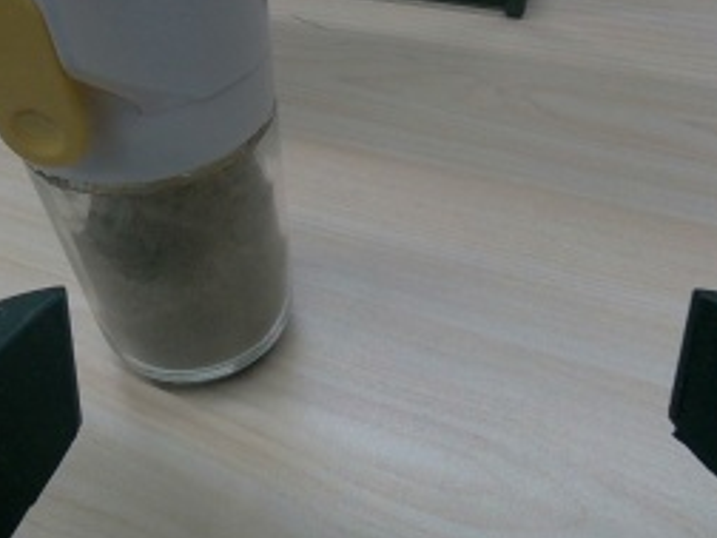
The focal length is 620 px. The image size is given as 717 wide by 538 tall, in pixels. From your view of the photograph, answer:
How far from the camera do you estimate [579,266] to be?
0.21 metres

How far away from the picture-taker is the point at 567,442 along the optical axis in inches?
6.61

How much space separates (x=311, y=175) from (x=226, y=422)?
0.11 metres

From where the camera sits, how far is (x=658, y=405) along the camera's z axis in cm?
17.6

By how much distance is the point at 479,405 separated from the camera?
0.17 metres

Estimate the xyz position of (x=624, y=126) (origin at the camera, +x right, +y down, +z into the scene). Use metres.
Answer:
(0.113, -0.061, 0.271)

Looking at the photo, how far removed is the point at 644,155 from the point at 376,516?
186mm

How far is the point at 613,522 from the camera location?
15.3 cm

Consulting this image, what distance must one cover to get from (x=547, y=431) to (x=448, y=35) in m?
0.23

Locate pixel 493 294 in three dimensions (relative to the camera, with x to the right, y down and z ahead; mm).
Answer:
(43, 8, 204)

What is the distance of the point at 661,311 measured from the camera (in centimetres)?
19.9

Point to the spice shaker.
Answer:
(143,163)

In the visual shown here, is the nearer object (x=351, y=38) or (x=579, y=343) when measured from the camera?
(x=579, y=343)

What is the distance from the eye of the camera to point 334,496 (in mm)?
156

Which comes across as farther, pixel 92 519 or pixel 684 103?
pixel 684 103

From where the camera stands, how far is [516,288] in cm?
20.6

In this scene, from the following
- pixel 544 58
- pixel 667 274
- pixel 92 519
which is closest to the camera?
pixel 92 519

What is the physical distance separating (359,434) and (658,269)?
11.7 cm
